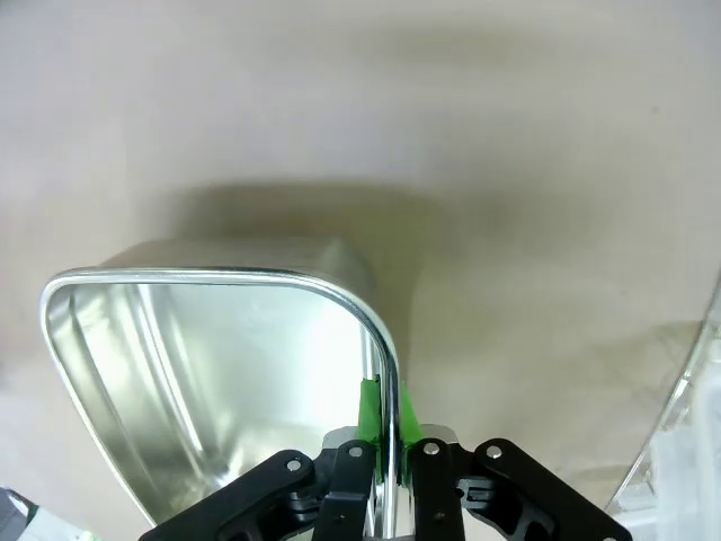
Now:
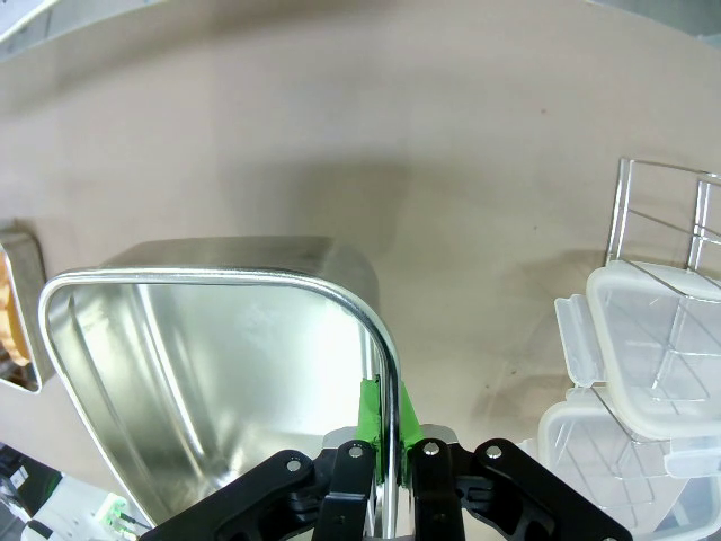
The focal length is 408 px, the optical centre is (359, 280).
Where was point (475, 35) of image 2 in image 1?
out of view
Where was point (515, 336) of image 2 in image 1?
[569, 432]
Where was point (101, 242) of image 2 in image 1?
[19, 285]
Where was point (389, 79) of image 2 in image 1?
[399, 40]
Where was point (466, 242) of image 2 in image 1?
[519, 315]
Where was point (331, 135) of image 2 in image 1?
[300, 138]
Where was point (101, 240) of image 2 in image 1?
[18, 282]
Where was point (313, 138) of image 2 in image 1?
[270, 142]
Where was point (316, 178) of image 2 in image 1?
[276, 209]
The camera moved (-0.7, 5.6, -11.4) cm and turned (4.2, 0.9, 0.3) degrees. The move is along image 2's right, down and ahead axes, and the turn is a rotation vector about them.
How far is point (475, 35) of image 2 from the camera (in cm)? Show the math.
In image 1: out of view, so can't triangulate
Depth ≈ 24.4 cm
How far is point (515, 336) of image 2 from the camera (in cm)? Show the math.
In image 1: (569, 432)
Lens distortion: too large to triangulate
Depth ≈ 31.2 cm
